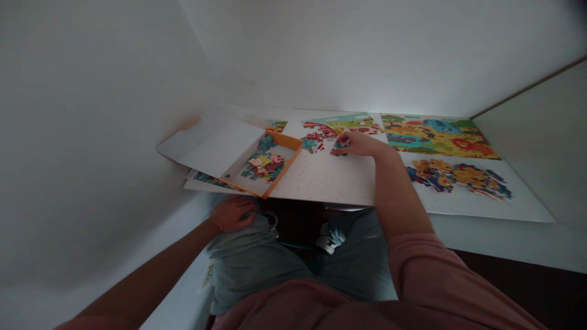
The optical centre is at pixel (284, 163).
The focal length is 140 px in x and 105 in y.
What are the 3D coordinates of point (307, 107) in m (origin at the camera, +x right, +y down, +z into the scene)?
(0.083, -0.267, 0.512)

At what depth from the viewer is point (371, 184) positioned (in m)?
0.368

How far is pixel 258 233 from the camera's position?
40.4 centimetres

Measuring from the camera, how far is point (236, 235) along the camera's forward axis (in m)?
0.385

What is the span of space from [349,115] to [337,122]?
6.9 centimetres

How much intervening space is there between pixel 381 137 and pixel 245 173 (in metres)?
0.456

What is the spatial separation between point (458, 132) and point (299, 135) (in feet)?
1.749

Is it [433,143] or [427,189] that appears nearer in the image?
[427,189]

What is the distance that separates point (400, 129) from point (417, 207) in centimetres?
36.2

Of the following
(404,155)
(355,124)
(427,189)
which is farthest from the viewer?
(355,124)

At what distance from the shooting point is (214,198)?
1.637 ft

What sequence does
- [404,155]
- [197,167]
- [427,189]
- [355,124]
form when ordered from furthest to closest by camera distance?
[355,124] > [404,155] > [427,189] > [197,167]

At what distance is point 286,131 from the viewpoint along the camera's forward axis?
48.4cm

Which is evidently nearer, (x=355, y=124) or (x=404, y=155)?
(x=404, y=155)

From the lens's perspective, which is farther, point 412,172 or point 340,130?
point 340,130

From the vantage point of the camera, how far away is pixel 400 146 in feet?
1.457

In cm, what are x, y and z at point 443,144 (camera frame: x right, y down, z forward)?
(50.4, -7.6, 44.6)

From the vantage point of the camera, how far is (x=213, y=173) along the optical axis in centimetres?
33.0

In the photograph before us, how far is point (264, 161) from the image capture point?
0.390 metres

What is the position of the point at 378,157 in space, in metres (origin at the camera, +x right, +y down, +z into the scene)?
(0.219, -0.018, 0.328)

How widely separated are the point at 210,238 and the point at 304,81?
683 millimetres

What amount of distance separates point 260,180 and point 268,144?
0.142m

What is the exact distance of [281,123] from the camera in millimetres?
502
